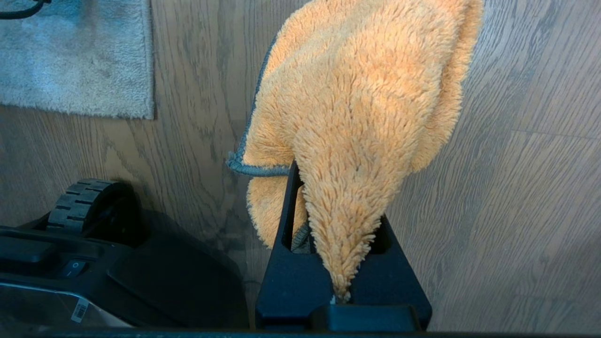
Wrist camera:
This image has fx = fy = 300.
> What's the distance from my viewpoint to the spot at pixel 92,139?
About 19.3 inches from the camera.
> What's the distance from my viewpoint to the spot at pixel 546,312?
About 23.3 inches from the camera.
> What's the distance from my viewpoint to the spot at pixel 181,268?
About 18.3 inches from the camera.
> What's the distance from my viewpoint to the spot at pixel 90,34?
About 16.0 inches from the camera.
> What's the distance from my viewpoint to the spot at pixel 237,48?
About 16.5 inches from the camera.
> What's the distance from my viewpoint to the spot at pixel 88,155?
About 19.8 inches from the camera.
